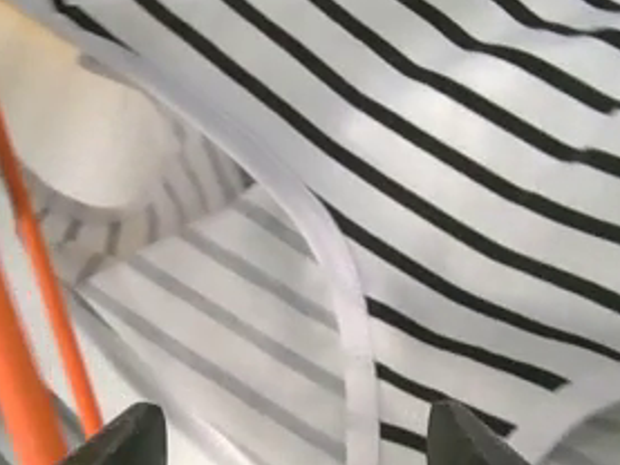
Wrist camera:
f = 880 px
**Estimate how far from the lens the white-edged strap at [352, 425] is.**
roughly 10.8 inches

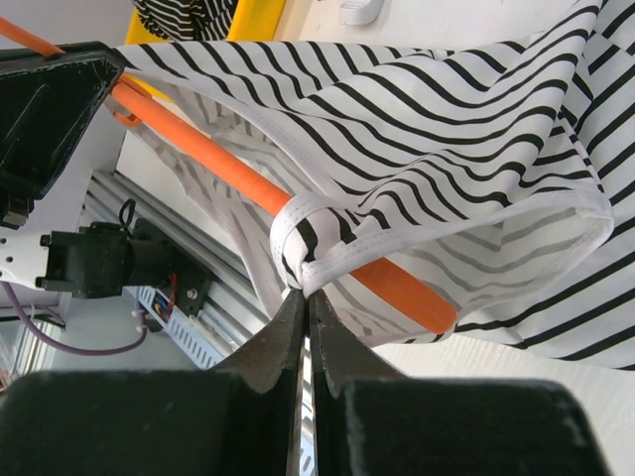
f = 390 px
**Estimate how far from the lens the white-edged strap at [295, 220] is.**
roughly 5.9 inches

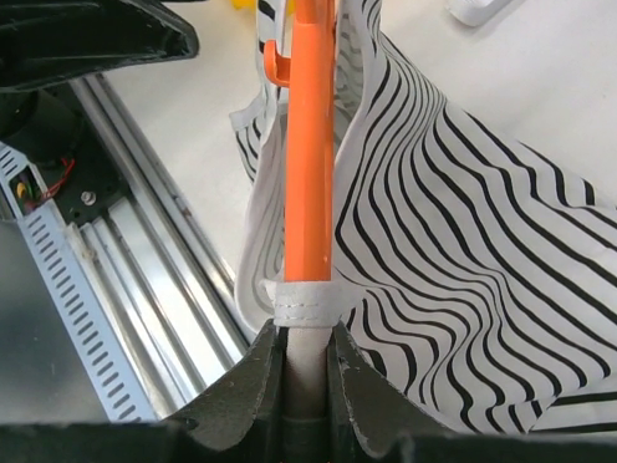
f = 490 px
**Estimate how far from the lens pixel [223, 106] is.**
roughly 18.4 inches

